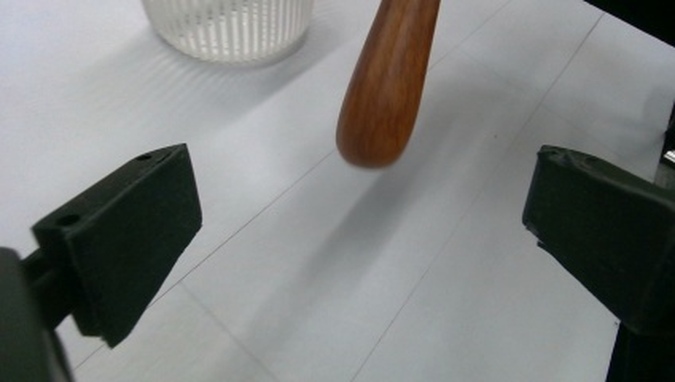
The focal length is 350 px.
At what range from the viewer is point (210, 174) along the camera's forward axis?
20.2 cm

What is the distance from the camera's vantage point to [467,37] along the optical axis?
1.104ft

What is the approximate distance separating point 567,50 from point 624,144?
0.418 feet

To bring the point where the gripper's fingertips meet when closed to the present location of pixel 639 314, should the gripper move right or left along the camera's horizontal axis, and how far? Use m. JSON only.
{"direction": "right", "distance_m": 0.052}

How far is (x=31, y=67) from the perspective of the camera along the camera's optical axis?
21.4cm

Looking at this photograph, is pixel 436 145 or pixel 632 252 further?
pixel 436 145

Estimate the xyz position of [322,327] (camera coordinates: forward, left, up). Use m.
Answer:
(0.171, 0.008, -0.067)

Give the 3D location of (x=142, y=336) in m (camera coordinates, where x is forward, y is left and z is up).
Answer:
(0.153, 0.087, -0.065)

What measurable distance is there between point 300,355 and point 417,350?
0.196 ft

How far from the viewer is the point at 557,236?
0.08 metres

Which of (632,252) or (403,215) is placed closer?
(632,252)

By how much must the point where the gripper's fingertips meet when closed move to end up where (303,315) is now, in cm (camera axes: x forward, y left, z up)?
(6.4, 2.2, -6.7)

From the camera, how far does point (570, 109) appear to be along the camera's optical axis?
0.31m

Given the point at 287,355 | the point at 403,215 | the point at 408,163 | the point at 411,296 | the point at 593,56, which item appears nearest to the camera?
the point at 287,355

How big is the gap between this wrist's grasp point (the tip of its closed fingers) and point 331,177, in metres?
0.11

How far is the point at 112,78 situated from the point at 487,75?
0.30 m

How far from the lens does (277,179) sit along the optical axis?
21.0 centimetres

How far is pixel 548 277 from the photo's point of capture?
21.3 cm

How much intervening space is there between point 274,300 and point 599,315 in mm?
194

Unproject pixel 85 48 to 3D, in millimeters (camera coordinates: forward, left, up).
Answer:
(231, 170, 96)

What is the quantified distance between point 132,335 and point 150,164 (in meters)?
0.12

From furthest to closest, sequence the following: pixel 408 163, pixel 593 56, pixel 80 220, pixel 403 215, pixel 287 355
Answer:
1. pixel 593 56
2. pixel 408 163
3. pixel 403 215
4. pixel 287 355
5. pixel 80 220

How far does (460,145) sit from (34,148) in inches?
10.52

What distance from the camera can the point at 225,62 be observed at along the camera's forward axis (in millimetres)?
250

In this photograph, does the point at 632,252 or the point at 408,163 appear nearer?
the point at 632,252

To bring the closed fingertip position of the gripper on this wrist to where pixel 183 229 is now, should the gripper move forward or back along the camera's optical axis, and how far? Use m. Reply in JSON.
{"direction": "back", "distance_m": 0.022}

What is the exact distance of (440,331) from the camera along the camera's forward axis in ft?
0.60
